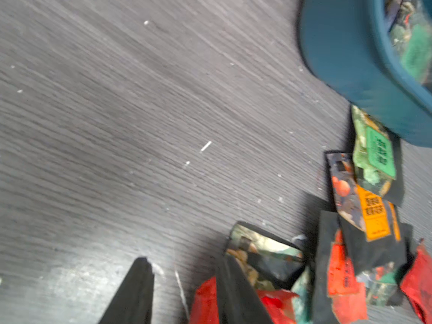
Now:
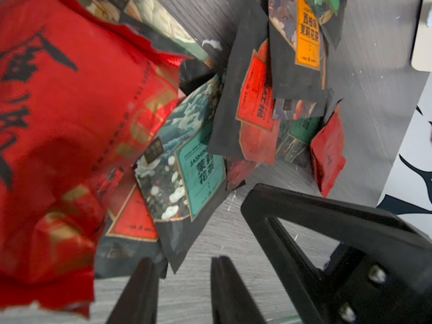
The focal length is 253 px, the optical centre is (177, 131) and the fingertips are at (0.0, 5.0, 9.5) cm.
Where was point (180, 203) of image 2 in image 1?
out of view
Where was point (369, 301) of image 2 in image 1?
out of view
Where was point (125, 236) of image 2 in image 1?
out of view
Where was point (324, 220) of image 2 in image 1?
out of view
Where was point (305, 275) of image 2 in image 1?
out of view
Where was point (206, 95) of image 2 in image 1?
[303, 285]
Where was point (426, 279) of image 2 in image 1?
out of view
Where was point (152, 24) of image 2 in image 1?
[263, 250]
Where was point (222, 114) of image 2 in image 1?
[317, 295]
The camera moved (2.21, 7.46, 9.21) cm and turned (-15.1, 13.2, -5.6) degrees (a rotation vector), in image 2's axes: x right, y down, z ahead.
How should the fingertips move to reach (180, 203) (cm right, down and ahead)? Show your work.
Match in image 1: out of view, so can't triangulate
Estimated depth ≈ 13.0 cm
Right of the camera ≈ 0.2 cm
Down from the camera ≈ 3.5 cm
Offset = (right, down, depth) - fingertips = (0.2, 3.5, 13.0) - (0.0, 5.0, 9.5) = (0.2, -1.5, 3.5) cm
If I closed now, would that point be between the fingertips? no
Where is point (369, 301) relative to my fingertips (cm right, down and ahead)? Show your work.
Match in image 1: out of view, so can't triangulate
Estimated depth ≈ 10.8 cm
Right of the camera ≈ 8.2 cm
Down from the camera ≈ 6.8 cm
Offset = (right, down, depth) - fingertips = (8.2, 6.8, 10.8) - (0.0, 5.0, 9.5) = (8.2, 1.8, 1.3) cm
If I closed now, would that point be between the fingertips? no
